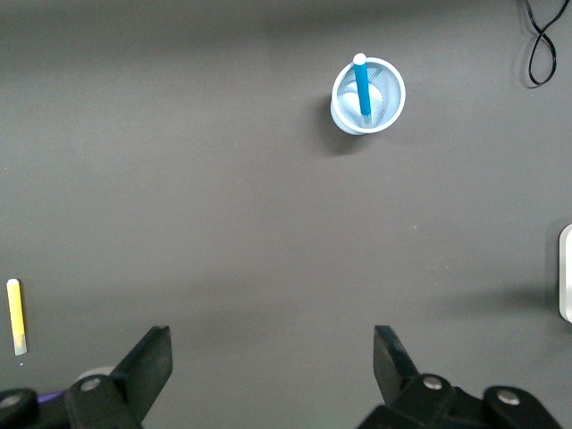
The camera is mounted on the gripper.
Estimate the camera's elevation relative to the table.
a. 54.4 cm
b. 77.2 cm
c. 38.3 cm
a
